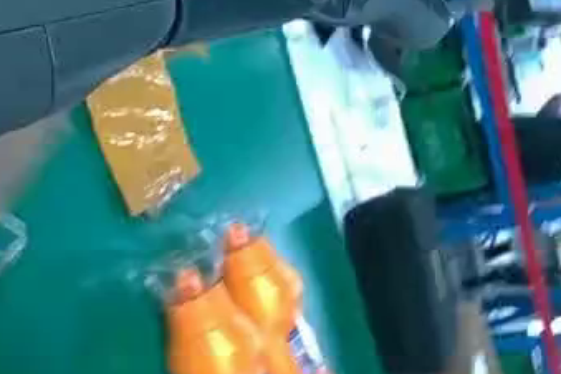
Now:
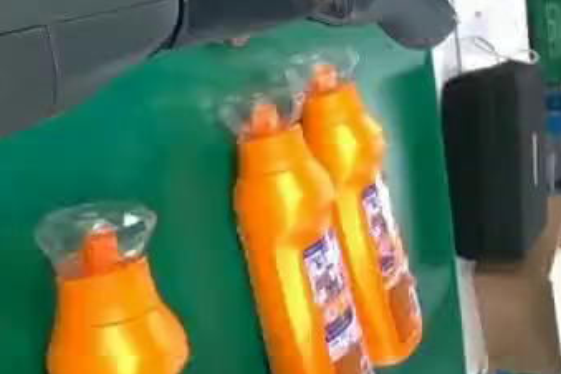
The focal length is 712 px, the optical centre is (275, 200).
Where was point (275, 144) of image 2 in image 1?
[202, 305]
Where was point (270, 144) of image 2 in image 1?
[197, 305]
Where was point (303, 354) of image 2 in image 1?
out of view
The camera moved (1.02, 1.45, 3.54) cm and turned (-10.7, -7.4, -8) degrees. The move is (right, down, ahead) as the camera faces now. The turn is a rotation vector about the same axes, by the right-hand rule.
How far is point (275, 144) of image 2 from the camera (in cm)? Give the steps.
Same point in image 1: (202, 305)
Lens distortion: small
Without the rotation = (202, 305) rotated by (10.7, 7.4, 8) degrees = (290, 167)
Shift in y = 167 − 144 = 23 px
Pixels from centre = 167 − 200 = -33 px
Depth = (focal length × move down − pixels from centre × move ahead) ÷ shift = (712 × 1.45 − (-33) × 3.54) ÷ 23 = (1032.4 − (-116.82)) ÷ 23 = 1149.22 ÷ 23 = 50.0 cm
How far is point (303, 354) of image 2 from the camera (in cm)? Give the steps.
Same point in image 1: out of view, so can't triangulate
Estimated depth ≈ 53.2 cm
